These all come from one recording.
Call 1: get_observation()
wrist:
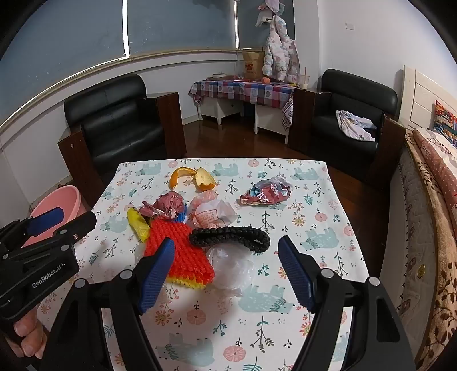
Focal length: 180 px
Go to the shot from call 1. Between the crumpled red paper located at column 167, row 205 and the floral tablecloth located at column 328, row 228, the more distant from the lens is the floral tablecloth.
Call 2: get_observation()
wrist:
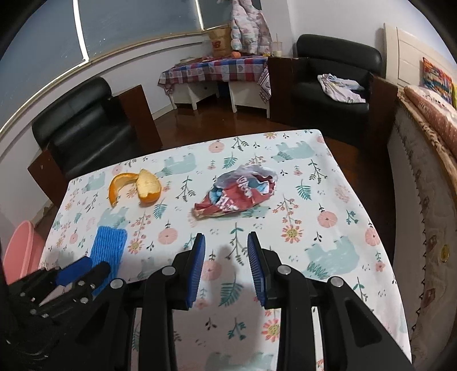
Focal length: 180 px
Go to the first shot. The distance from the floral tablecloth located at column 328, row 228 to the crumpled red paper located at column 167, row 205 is 24.1 centimetres.
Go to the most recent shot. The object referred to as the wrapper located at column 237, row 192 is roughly 10.0 centimetres long.
